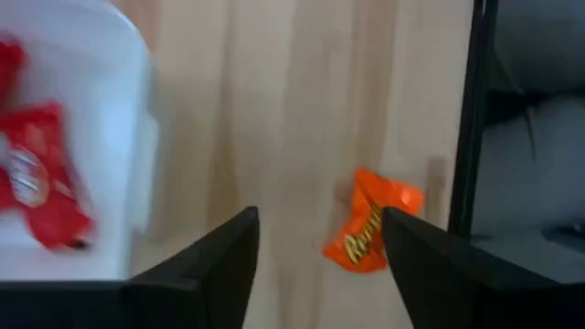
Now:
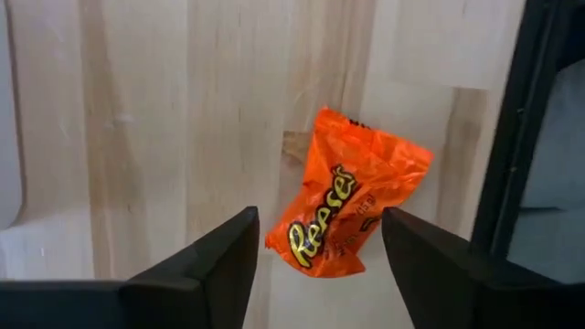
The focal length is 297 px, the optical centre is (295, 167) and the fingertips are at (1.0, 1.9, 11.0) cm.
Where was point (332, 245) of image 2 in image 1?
[373, 249]
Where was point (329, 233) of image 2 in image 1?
[372, 241]
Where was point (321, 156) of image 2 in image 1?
[363, 196]
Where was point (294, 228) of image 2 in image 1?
[349, 239]
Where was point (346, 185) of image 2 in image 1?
[379, 212]
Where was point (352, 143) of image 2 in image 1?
[379, 189]
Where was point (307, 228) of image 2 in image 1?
[358, 239]
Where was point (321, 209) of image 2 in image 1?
[366, 227]
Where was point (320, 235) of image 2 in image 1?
[366, 243]
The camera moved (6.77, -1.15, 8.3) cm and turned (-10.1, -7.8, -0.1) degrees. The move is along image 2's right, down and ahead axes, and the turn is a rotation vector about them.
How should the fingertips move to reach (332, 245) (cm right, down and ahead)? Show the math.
Match in image 1: (373, 249)
Lens distortion: small
With the camera's turn undone = (373, 249) rotated by (10.1, 7.8, 0.1) degrees = (415, 197)
Parallax in x = 415 - 332 = 83 px
Pixels from centre = 415 - 295 = 120 px
Depth = (focal length * move right - pixels from centre * move ahead) / parallax = (297 * 6.77 - 120 * 8.3) / 83 = (2010.69 - 996) / 83 = 1014.69 / 83 = 12.2 cm
Right of the camera = (x - centre x) * depth / focal length = (332 - 295) * 12.2 / 297 = 1.5 cm
Down from the camera = (y - centre y) * depth / focal length = (245 - 167) * 12.2 / 297 = 3.2 cm
Offset = (right, down, depth) - fingertips = (1.5, 3.2, 12.2) - (1.0, 1.9, 11.0) = (0.5, 1.3, 1.2) cm
Between the fingers? maybe
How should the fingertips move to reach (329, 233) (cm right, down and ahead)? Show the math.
Match in image 1: (372, 241)
Lens distortion: small
With the camera's turn undone = (372, 241) rotated by (10.1, 7.8, 0.1) degrees = (414, 189)
Parallax in x = 414 - 329 = 85 px
Pixels from centre = 414 - 295 = 119 px
Depth = (focal length * move right - pixels from centre * move ahead) / parallax = (297 * 6.77 - 119 * 8.3) / 85 = (2010.69 - 987.7) / 85 = 1022.99 / 85 = 12.0 cm
Right of the camera = (x - centre x) * depth / focal length = (329 - 295) * 12.0 / 297 = 1.4 cm
Down from the camera = (y - centre y) * depth / focal length = (233 - 167) * 12.0 / 297 = 2.7 cm
Offset = (right, down, depth) - fingertips = (1.4, 2.7, 12.0) - (1.0, 1.9, 11.0) = (0.4, 0.8, 1.0) cm
Between the fingers? maybe
